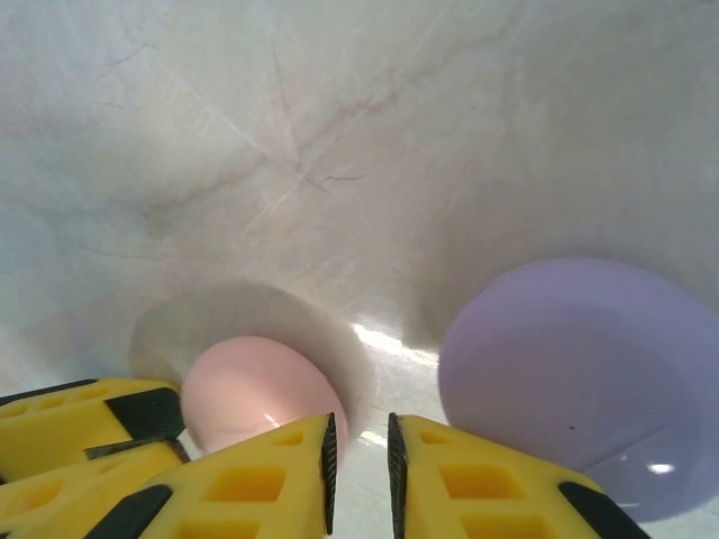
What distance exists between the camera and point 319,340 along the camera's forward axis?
4.63 inches

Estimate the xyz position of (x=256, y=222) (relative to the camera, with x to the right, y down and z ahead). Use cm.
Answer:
(-2.5, -1.2, 11.3)

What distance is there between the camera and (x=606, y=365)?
6.7 centimetres

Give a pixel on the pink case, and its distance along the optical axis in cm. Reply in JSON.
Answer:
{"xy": [260, 393], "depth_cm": 10.8}

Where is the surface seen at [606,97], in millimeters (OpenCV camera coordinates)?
(41, -28, 71)

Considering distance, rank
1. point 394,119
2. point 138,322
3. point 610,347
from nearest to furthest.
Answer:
point 610,347 < point 394,119 < point 138,322

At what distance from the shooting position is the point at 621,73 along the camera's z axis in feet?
0.227

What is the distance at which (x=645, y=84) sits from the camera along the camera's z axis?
6.8 centimetres

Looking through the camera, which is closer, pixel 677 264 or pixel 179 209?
pixel 677 264

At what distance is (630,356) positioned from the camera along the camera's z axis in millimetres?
66

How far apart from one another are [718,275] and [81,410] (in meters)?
0.170

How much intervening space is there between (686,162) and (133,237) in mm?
139

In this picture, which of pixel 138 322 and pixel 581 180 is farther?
pixel 138 322

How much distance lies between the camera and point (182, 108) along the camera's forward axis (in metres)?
0.110

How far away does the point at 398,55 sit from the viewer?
0.083 meters

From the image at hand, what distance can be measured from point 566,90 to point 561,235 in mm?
25

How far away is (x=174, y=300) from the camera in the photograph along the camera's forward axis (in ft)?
0.453

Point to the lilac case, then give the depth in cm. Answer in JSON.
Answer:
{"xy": [584, 383], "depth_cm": 6.9}

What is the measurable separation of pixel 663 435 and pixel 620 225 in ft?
0.114
